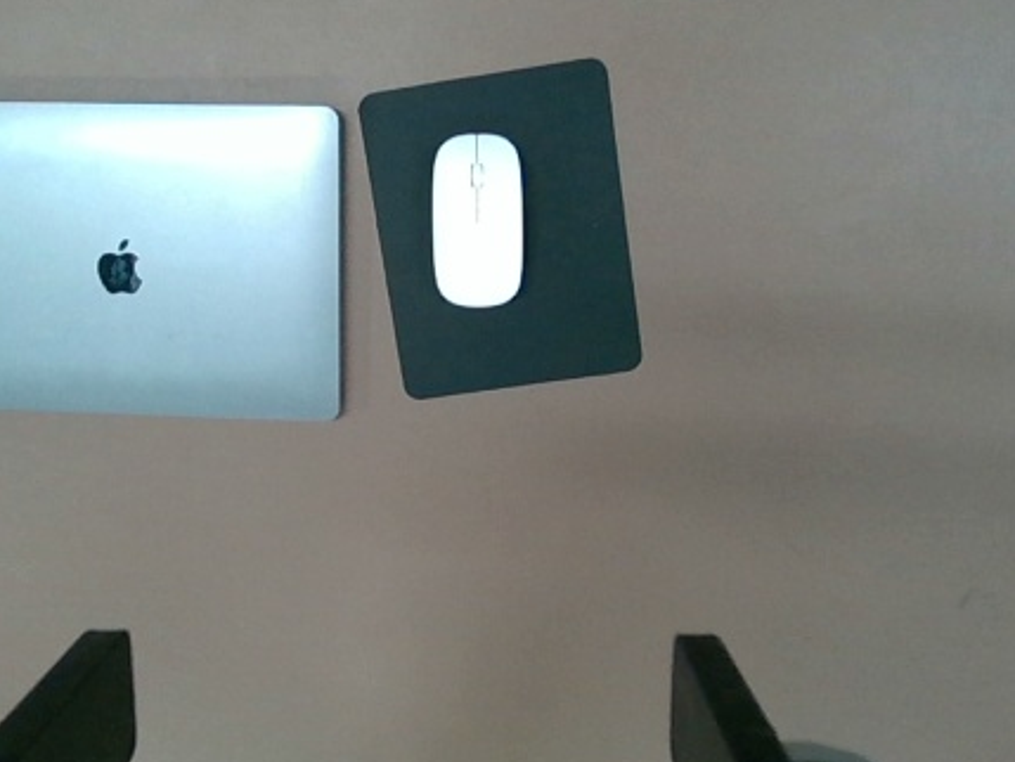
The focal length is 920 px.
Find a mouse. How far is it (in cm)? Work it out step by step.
Location: (476, 176)
Edges: (477, 133), (477, 306)
Size in the image = 306 - 133 = 173 px
Actual size ≈ 11.2 cm
Distance from the camera = focal length × actual size / size in the image = 920 × 11.2 / 173 = 59.6 cm
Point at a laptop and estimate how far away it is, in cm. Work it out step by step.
Location: (117, 259)
Edges: (114, 412), (119, 104)
Size in the image = √((119 - 114)² + (412 - 104)²) = 308 px
Actual size ≈ 21.1 cm
Distance from the camera = focal length × actual size / size in the image = 920 × 21.1 / 308 = 63.0 cm
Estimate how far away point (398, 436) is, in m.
0.64
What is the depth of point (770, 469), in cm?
63.7
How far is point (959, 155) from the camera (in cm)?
59.6
